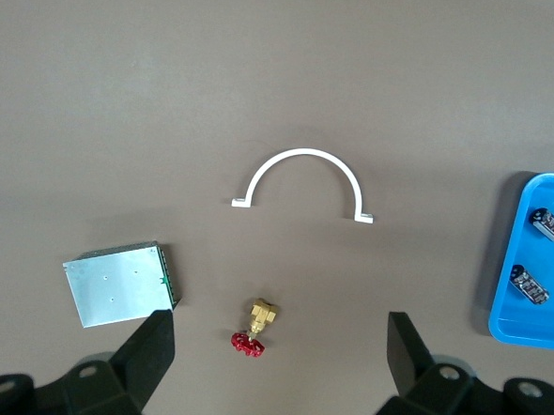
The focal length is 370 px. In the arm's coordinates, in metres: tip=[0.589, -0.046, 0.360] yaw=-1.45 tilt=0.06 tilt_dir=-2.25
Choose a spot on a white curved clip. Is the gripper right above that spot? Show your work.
White curved clip: pixel (302, 152)
Going straight down, the gripper lands at: (285, 203)
Error right in the picture ≈ 0.026 m
Error up in the picture ≈ 0.073 m
Picture right, in the arm's axes = (cos(yaw), sin(yaw)) = (cos(-1.45), sin(-1.45)) = (0.121, -0.993)
Picture up, in the arm's axes = (-sin(yaw), cos(yaw)) = (0.993, 0.121)
Move = error right · picture right + error up · picture up = 0.026 · (0.121, -0.993) + 0.073 · (0.993, 0.121) = (0.076, -0.017) m
Target = tip + move = (0.589, -0.046) + (0.076, -0.017) = (0.665, -0.063) m
Distance to move = √(0.076² + (-0.017)²) = 0.078 m
Lined up (within 0.02 m)? 0.078 ≥ 0.02, so no
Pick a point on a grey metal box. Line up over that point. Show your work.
Grey metal box: pixel (118, 282)
Going straight down, the gripper lands at: (285, 203)
Error right in the picture ≈ -0.231 m
Error up in the picture ≈ -0.098 m
Picture right, in the arm's axes = (cos(yaw), sin(yaw)) = (cos(-1.45), sin(-1.45)) = (0.121, -0.993)
Picture up, in the arm's axes = (-sin(yaw), cos(yaw)) = (0.993, 0.121)
Move = error right · picture right + error up · picture up = -0.231 · (0.121, -0.993) + (-0.098) · (0.993, 0.121) = (-0.125, 0.218) m
Target = tip + move = (0.589, -0.046) + (-0.125, 0.218) = (0.464, 0.172) m
Distance to move = √((-0.125)² + 0.218²) = 0.251 m
Lined up already (within 0.02 m)? 0.251 ≥ 0.02, so no
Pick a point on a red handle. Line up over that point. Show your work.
Red handle: pixel (248, 345)
Going straight down, the gripper lands at: (285, 203)
Error right in the picture ≈ -0.060 m
Error up in the picture ≈ -0.202 m
Picture right, in the arm's axes = (cos(yaw), sin(yaw)) = (cos(-1.45), sin(-1.45)) = (0.121, -0.993)
Picture up, in the arm's axes = (-sin(yaw), cos(yaw)) = (0.993, 0.121)
Move = error right · picture right + error up · picture up = -0.060 · (0.121, -0.993) + (-0.202) · (0.993, 0.121) = (-0.208, 0.035) m
Target = tip + move = (0.589, -0.046) + (-0.208, 0.035) = (0.381, -0.011) m
Distance to move = √((-0.208)² + 0.035²) = 0.211 m
Lined up already (within 0.02 m)? 0.211 ≥ 0.02, so no
